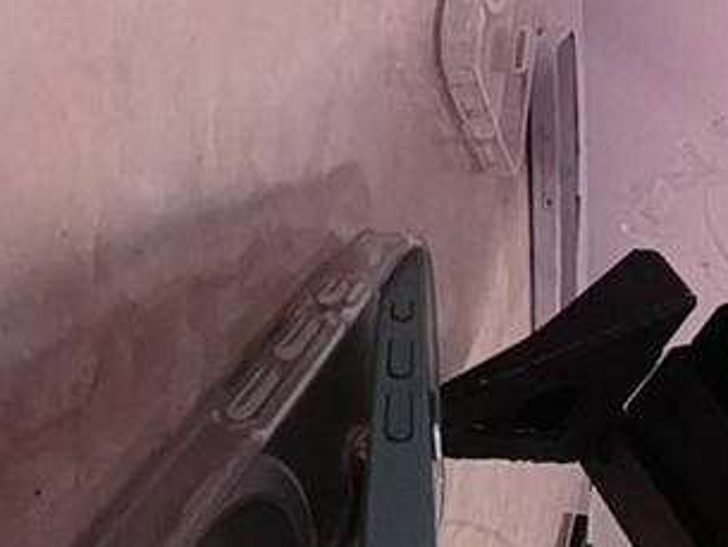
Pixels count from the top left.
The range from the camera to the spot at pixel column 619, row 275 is 206 mm.
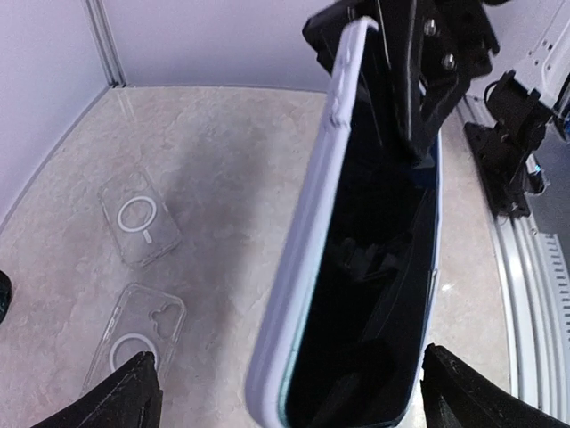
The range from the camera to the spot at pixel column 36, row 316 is 281 mm.
